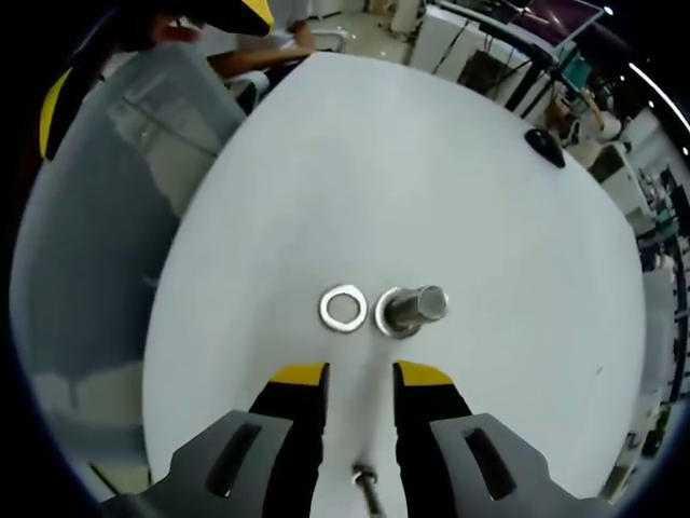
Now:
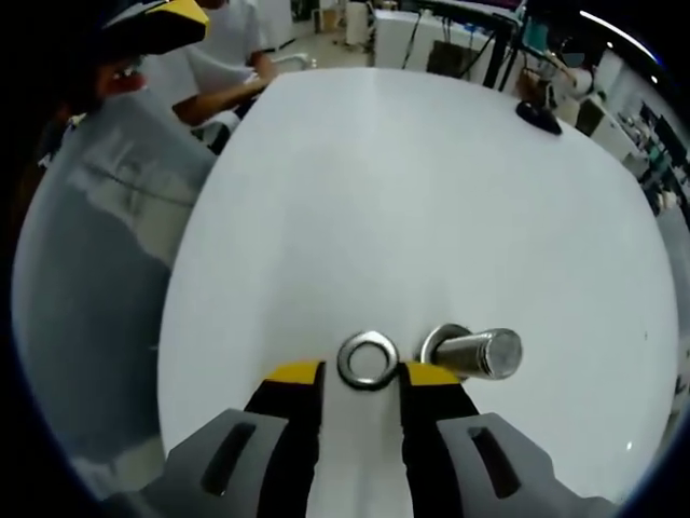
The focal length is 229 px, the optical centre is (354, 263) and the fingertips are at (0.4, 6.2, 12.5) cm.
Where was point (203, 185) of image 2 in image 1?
[227, 138]
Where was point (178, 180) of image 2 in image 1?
[204, 127]
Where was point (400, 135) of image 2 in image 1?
[411, 135]
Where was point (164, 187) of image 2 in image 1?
[185, 128]
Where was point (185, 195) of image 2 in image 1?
[209, 143]
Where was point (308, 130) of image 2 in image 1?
[333, 112]
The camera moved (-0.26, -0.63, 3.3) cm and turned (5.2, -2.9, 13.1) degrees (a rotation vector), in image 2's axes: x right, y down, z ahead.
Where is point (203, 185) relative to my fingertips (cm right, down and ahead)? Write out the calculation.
Same point in image 1: (227, 138)
Lens distortion: too large to triangulate
Depth ≈ 19.7 cm
Right of the camera ≈ -16.3 cm
Down from the camera ≈ -8.4 cm
Offset = (right, down, depth) - fingertips = (-16.3, -8.4, 19.7) - (0.4, 6.2, 12.5) = (-16.7, -14.6, 7.2) cm
Between the fingers? no
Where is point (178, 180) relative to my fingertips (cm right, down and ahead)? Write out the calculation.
Same point in image 1: (204, 127)
Lens distortion: too large to triangulate
Depth ≈ 17.5 cm
Right of the camera ≈ -18.4 cm
Down from the camera ≈ -8.6 cm
Offset = (right, down, depth) - fingertips = (-18.4, -8.6, 17.5) - (0.4, 6.2, 12.5) = (-18.8, -14.8, 5.0) cm
Between the fingers? no
